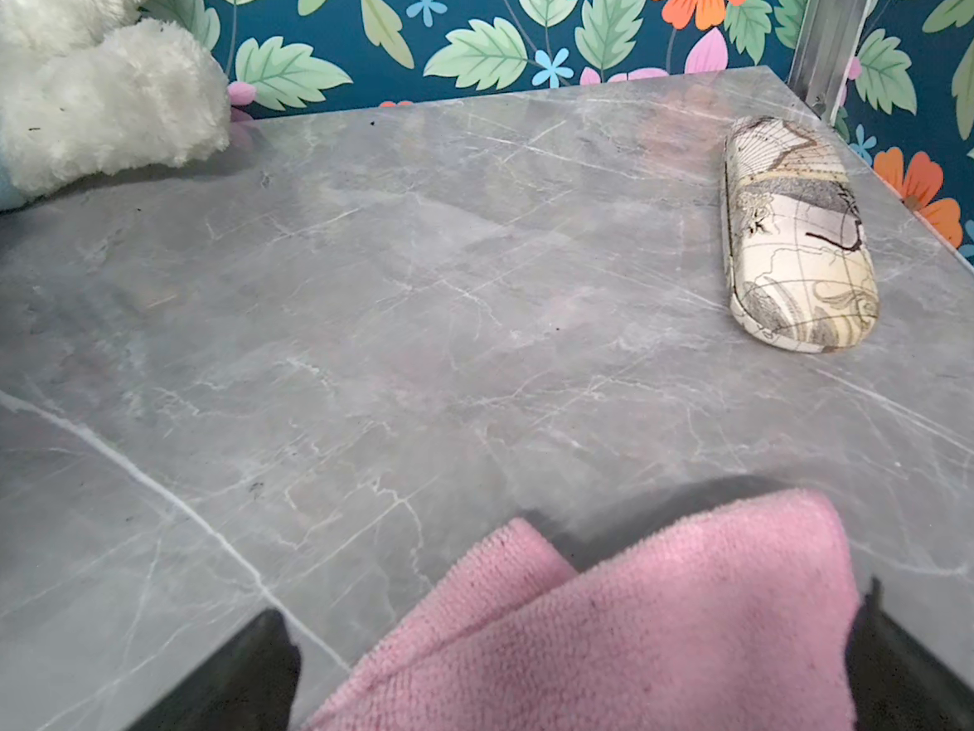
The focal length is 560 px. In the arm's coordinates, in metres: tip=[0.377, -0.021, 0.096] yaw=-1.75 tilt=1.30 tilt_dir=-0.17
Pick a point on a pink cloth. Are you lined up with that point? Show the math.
Pink cloth: at (635, 695)
Spot straight below the gripper: (559, 729)
Error right in the picture ≈ 0.018 m
Error up in the picture ≈ 0.006 m
Picture right, in the arm's axes = (cos(yaw), sin(yaw)) = (cos(-1.75), sin(-1.75)) = (-0.178, -0.984)
Picture up, in the arm's axes = (-sin(yaw), cos(yaw)) = (0.984, -0.178)
Move = error right · picture right + error up · picture up = 0.018 · (-0.178, -0.984) + 0.006 · (0.984, -0.178) = (0.003, -0.019) m
Goal = tip + move = (0.377, -0.021) + (0.003, -0.019) = (0.380, -0.040) m
Distance to move = √(0.003² + (-0.019)²) = 0.019 m
Lined up (within 0.02 m)? 0.019 < 0.02, so yes
